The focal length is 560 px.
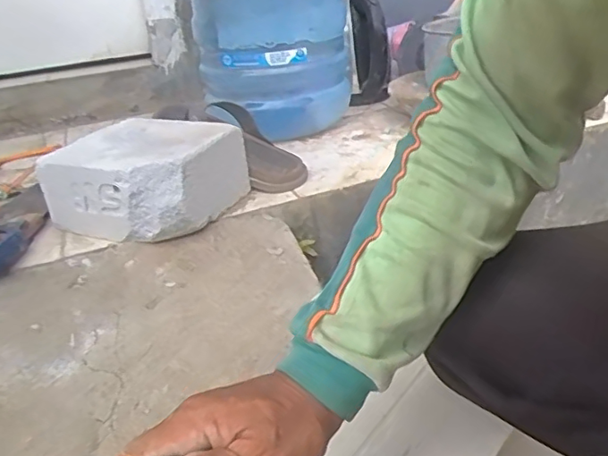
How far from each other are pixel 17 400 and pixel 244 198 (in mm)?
355

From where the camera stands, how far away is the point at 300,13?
2.862ft

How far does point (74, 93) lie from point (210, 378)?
0.834m

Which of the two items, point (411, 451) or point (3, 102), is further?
point (3, 102)

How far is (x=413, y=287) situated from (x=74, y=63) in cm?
107.5

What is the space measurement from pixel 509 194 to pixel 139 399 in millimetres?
381

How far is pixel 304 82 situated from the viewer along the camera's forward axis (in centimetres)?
92.7

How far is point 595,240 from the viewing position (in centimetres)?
40.2

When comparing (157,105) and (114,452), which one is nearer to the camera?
(114,452)

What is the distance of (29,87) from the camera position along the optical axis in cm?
112.2

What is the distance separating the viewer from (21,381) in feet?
1.810

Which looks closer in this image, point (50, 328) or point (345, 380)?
point (345, 380)

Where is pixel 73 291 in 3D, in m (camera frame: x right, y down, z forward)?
(-0.258, 0.072, 0.627)

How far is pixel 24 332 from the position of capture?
595 mm

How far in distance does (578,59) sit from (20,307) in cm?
58.5

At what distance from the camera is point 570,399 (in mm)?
365

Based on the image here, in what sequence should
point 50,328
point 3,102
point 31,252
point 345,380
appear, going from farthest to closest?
point 3,102 > point 31,252 > point 50,328 > point 345,380

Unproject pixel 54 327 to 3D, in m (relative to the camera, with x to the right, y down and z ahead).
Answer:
(-0.266, 0.106, 0.597)

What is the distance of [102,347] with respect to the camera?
22.63 inches

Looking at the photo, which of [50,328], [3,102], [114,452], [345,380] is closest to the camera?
[345,380]

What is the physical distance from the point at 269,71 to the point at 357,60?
0.227 m

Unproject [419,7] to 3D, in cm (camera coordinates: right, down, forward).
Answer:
(27.4, -52.1, 131.0)

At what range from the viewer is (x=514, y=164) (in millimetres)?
371
